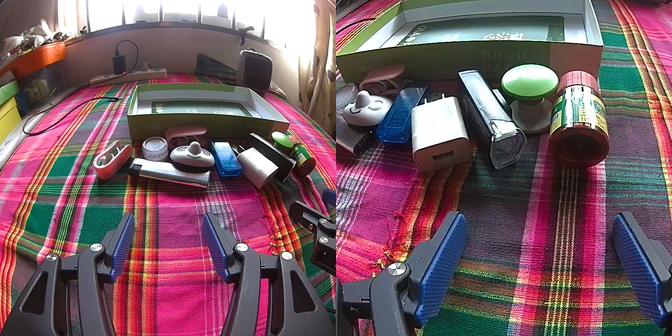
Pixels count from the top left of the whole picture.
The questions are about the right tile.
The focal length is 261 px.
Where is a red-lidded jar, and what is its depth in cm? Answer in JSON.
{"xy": [579, 124], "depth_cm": 12.4}
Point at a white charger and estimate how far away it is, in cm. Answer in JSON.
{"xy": [440, 133], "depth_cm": 13.5}
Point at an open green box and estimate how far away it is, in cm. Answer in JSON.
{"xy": [471, 57], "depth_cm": 18.2}
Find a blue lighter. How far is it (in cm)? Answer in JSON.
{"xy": [404, 114], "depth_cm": 15.7}
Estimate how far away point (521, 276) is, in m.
0.107
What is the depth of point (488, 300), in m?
0.099
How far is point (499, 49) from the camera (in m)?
0.175
